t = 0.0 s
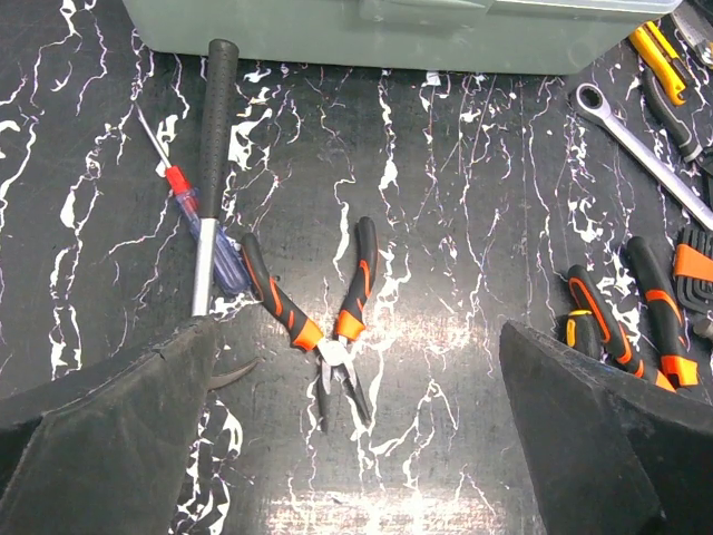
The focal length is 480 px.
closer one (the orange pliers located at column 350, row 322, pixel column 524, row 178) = The orange pliers located at column 350, row 322.
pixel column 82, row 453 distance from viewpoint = 80 mm.
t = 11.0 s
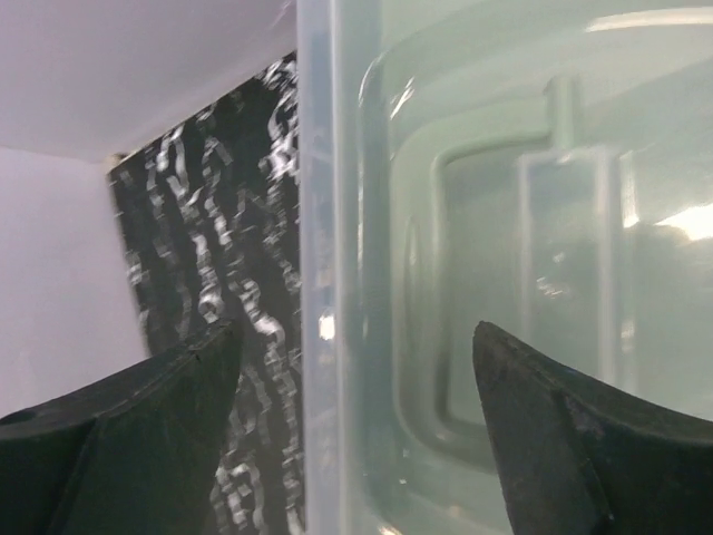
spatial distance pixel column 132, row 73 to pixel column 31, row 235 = 205 mm.
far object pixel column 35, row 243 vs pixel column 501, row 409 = Pixel column 35, row 243.
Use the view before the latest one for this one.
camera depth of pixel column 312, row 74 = 412 mm.
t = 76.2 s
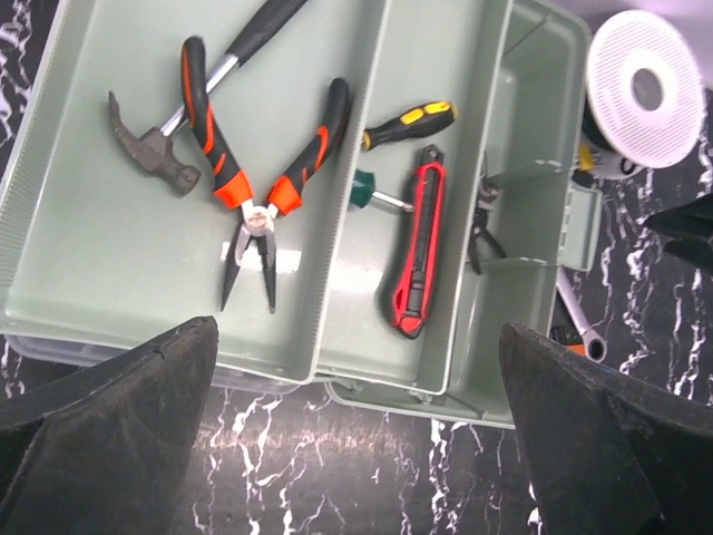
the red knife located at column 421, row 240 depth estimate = 394 mm.
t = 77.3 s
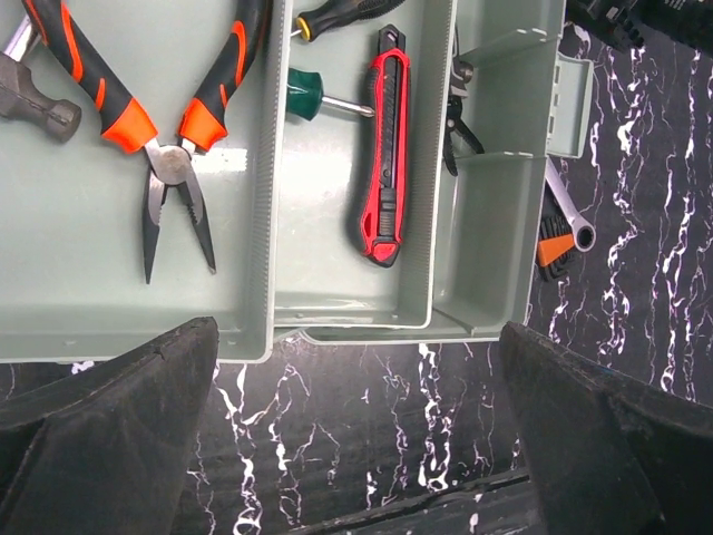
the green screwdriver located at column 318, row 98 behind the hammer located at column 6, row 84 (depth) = 96 mm.
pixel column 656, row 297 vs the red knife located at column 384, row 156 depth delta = 331 mm.
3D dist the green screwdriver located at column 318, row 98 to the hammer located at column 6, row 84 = 155 mm.
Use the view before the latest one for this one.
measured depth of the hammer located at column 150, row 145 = 272 mm.
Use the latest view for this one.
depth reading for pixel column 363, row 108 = 315 mm.
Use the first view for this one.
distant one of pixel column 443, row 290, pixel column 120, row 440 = Pixel column 443, row 290.
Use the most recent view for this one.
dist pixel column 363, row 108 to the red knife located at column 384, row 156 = 34 mm.
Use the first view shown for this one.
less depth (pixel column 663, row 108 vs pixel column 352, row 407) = Pixel column 352, row 407.
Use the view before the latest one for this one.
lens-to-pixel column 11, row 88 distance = 426 mm.
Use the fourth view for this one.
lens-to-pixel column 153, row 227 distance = 223 mm.
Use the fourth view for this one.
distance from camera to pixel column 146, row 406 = 102 mm.
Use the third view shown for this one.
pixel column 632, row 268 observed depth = 656 mm.
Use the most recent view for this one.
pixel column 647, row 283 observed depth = 647 mm.
